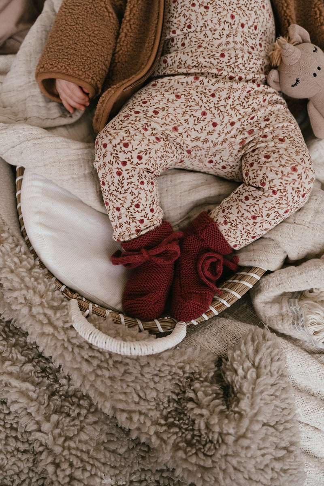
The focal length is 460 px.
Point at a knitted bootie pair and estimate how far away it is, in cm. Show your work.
Position in the image: (163, 271)
Edge pixels: (122, 299), (225, 240)
Size in the image = sqrt((225 - 122)^2 + (299 - 240)^2) = 119 px
Physical size ≈ 14.0 cm
Depth = focal length * physical size / size in the image = 460 * 14.0 / 119 = 54.1 cm
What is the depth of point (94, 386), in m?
0.511
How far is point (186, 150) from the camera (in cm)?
57.5
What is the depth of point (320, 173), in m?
0.625
